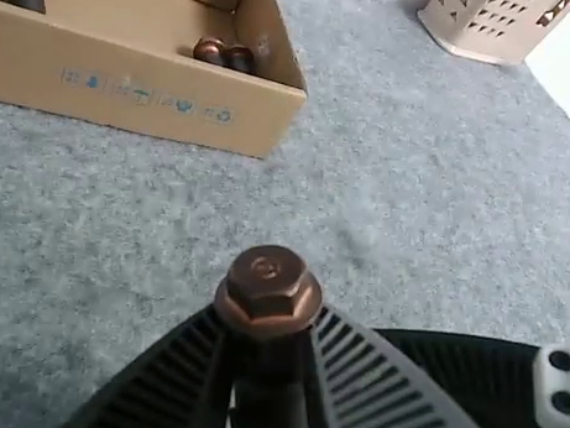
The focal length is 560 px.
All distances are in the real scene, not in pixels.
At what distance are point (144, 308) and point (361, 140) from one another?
21.6 centimetres

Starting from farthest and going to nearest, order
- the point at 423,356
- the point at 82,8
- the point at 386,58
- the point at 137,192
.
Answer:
the point at 386,58, the point at 82,8, the point at 137,192, the point at 423,356

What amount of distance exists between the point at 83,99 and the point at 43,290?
98 mm

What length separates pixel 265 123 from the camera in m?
0.298

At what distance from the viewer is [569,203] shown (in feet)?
1.578

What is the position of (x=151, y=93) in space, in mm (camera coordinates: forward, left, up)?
(267, 64, 57)

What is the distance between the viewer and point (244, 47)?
35.1 cm

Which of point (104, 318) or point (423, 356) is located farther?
point (104, 318)

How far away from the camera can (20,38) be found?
0.233 metres

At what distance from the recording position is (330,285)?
0.282 meters

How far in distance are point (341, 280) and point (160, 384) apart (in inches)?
7.80

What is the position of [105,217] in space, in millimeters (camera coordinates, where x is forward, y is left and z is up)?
(243, 78, -1)

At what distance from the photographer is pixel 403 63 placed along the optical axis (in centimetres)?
50.4

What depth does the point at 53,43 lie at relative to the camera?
0.781 ft

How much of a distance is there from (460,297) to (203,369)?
10.06 inches

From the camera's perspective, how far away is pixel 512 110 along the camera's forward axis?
0.555 meters

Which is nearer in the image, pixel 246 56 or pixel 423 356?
pixel 423 356

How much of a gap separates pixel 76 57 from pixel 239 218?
10.4 centimetres

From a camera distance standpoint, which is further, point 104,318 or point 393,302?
point 393,302

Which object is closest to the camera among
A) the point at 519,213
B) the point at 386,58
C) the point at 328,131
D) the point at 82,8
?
the point at 82,8

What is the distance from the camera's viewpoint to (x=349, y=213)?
327 mm

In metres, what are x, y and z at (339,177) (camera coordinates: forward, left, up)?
(0.346, -0.034, 0.023)

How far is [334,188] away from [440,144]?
0.145m
